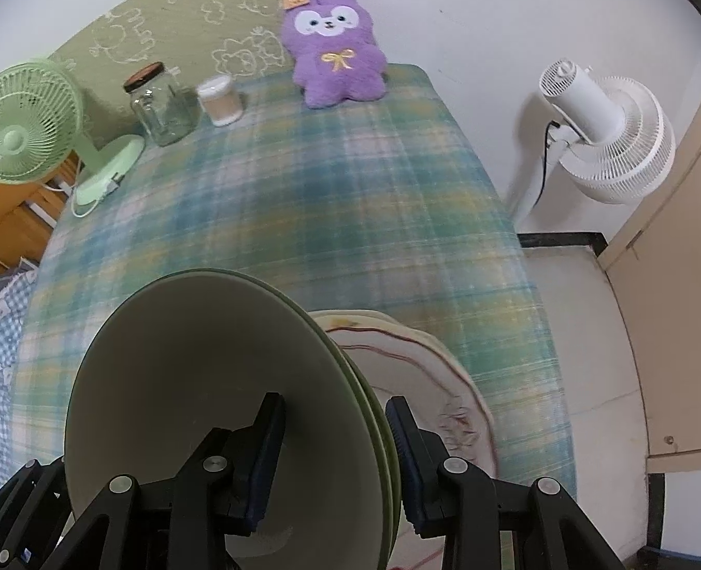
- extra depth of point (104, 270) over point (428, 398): 147 mm
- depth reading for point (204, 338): 106 mm
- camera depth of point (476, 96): 549 mm
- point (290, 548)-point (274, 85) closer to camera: point (290, 548)
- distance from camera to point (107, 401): 94 mm
